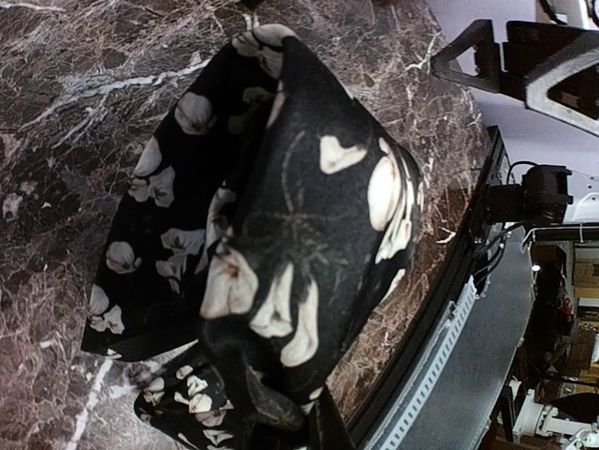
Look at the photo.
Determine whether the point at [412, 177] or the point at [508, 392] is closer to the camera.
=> the point at [412, 177]
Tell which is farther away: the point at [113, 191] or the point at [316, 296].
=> the point at [113, 191]
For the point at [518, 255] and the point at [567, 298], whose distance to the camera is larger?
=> the point at [567, 298]
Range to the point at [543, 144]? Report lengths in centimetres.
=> 53.0cm
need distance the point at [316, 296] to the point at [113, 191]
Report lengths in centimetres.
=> 16.0cm
